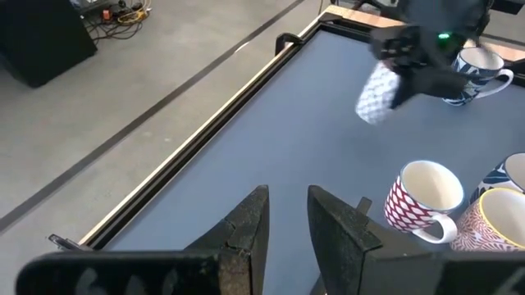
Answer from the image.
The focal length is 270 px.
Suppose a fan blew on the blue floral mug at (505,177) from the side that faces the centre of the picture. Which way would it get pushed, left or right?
right
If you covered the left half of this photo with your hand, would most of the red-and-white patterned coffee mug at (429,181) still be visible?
yes
